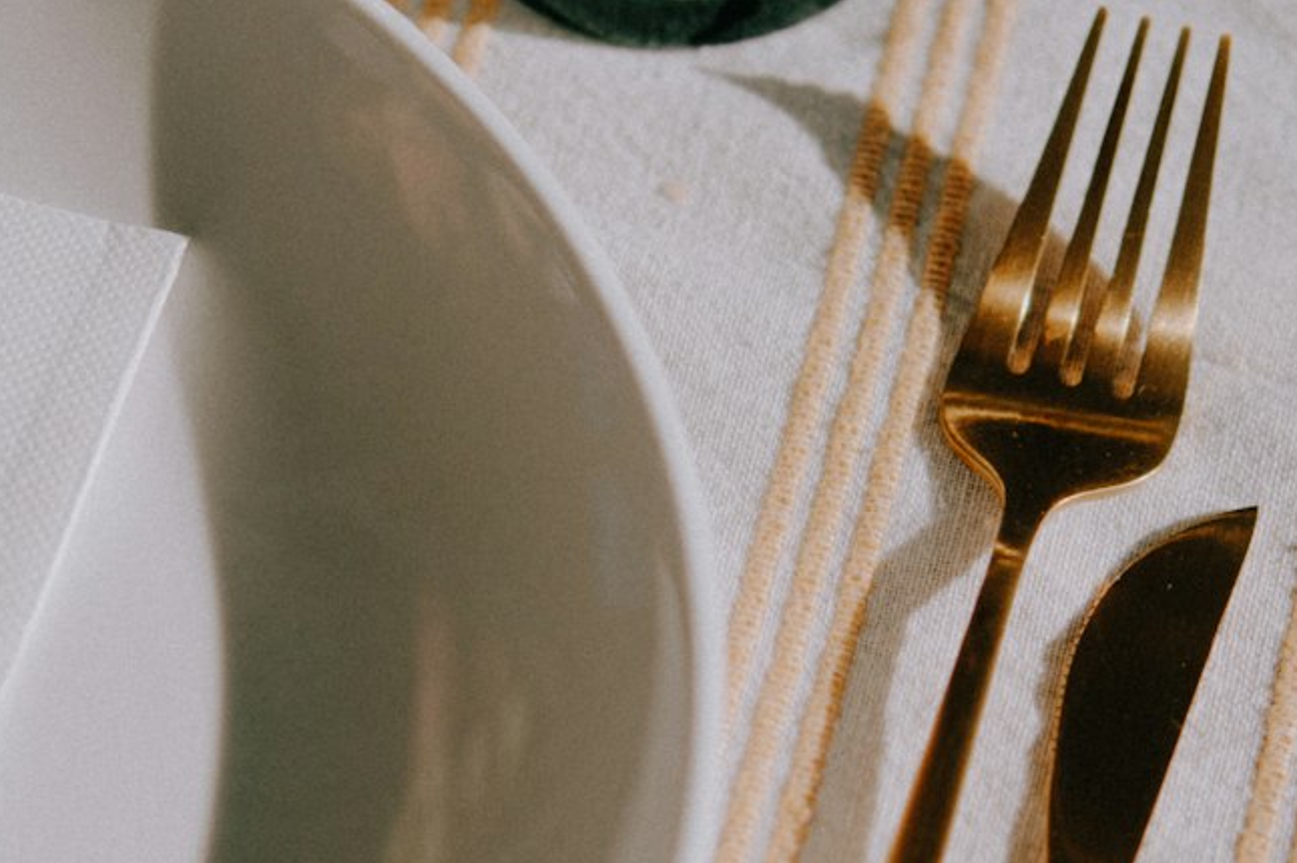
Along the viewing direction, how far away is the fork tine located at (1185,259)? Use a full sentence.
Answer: The camera is separated from the fork tine located at (1185,259) by 13.0 inches.
